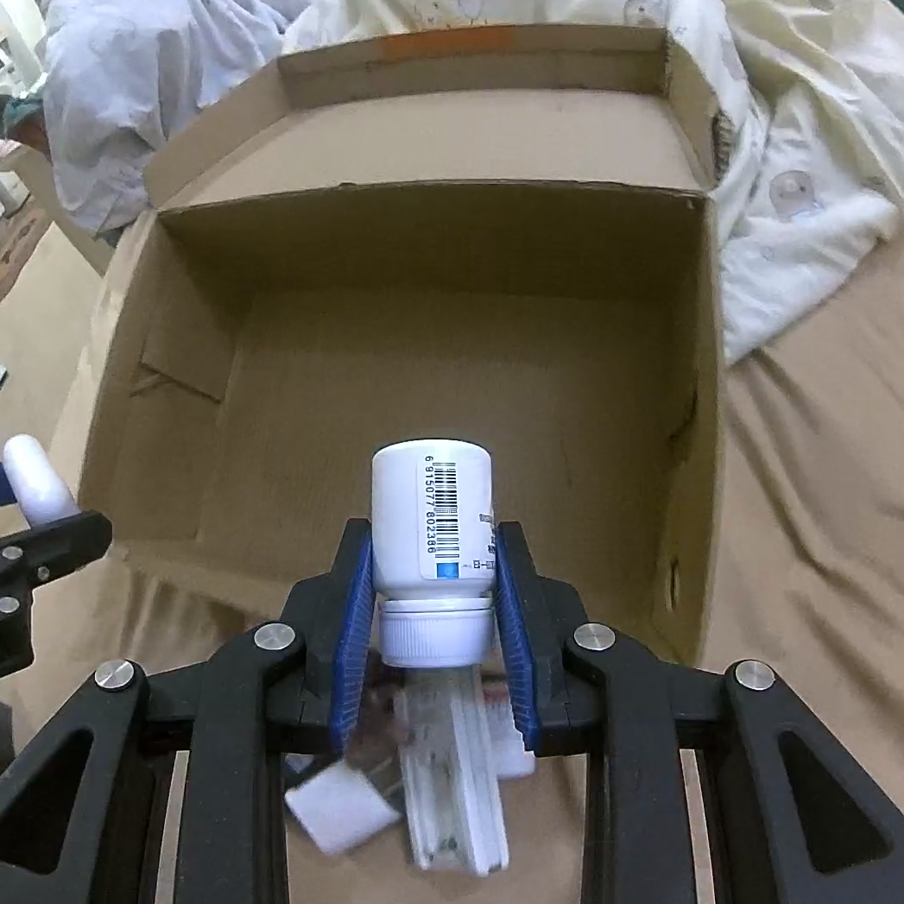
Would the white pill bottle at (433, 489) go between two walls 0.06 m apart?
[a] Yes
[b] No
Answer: [a]
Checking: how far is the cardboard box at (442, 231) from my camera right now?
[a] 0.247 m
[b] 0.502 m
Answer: [a]
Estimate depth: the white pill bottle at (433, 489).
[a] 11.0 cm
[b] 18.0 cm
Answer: [a]
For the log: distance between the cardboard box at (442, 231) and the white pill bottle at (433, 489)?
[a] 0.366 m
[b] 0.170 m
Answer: [b]
